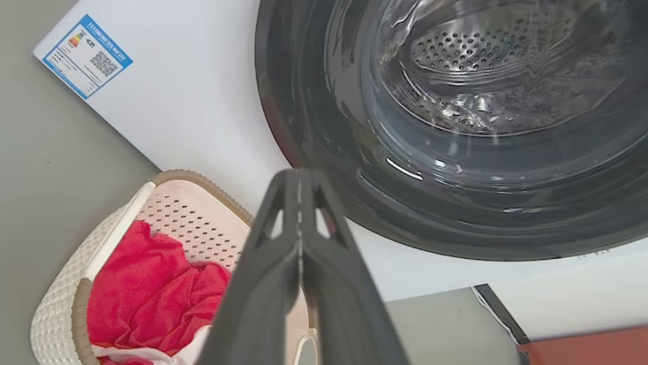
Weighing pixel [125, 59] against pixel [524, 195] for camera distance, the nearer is pixel [125, 59].
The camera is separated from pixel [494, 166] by 55.1 cm.
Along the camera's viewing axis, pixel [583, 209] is 52.0 cm out.
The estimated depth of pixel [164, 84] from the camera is 47.0 cm.
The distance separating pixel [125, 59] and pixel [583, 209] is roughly 54.6 cm.
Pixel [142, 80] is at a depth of 46.9 cm.
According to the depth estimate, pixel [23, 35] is 50.0 cm from the camera.
